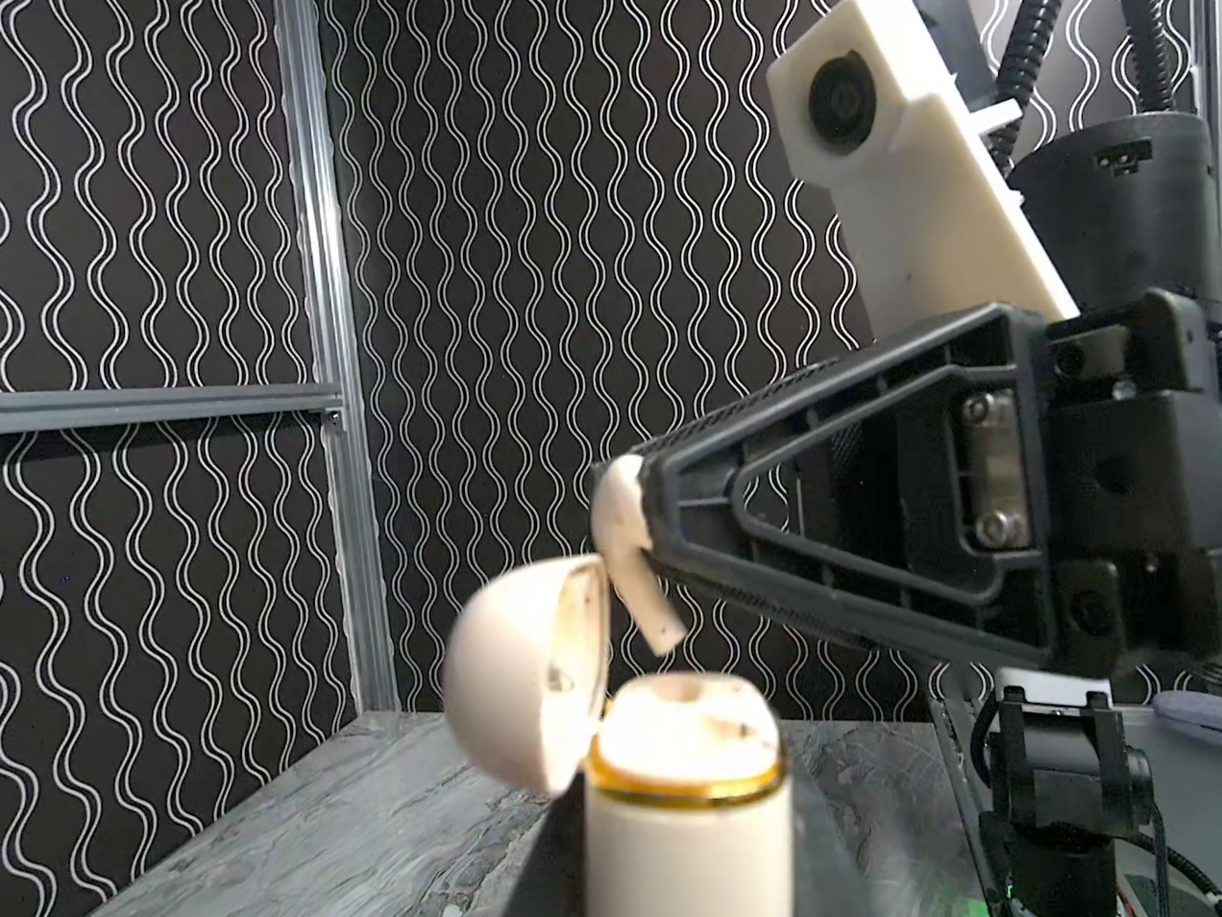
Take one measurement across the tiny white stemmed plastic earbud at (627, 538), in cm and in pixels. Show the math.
Real size ≈ 3.2 cm
Edges: (609, 463), (657, 656)
Size in pixels = √((657 - 609)² + (656 - 463)²) = 199 px
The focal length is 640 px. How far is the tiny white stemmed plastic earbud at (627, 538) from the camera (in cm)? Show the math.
Depth = focal length · real size / size in pixels = 640 · 3.2 / 199 = 10.3 cm
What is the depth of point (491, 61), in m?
0.785
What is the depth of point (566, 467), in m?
0.819
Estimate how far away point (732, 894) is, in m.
0.061
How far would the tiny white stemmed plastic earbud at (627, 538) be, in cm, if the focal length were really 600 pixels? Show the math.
Depth = focal length · real size / size in pixels = 600 · 3.2 / 199 = 9.6 cm
